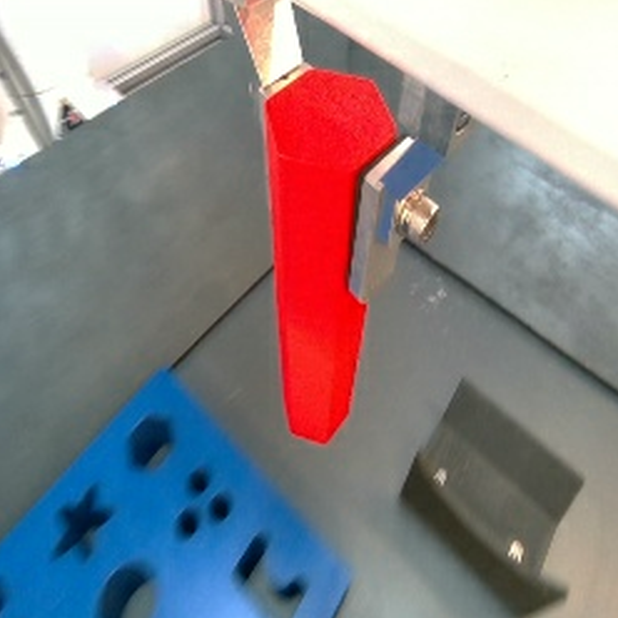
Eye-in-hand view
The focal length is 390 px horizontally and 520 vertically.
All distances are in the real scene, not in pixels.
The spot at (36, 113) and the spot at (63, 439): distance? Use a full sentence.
The spot at (36, 113) and the spot at (63, 439) are 290 millimeters apart.
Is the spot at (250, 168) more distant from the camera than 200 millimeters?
Yes
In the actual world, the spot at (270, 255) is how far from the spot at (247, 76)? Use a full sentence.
The actual distance between the spot at (270, 255) and the spot at (247, 76) is close to 171 millimeters.
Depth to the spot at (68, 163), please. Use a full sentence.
The distance between the lens and the spot at (68, 163) is 378 millimeters.
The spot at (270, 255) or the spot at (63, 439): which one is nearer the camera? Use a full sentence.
In this photo, of the spot at (270, 255) and the spot at (63, 439), the one closer to the camera is the spot at (63, 439).
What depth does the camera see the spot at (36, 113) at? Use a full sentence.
The spot at (36, 113) lies at roughly 448 millimeters from the camera.
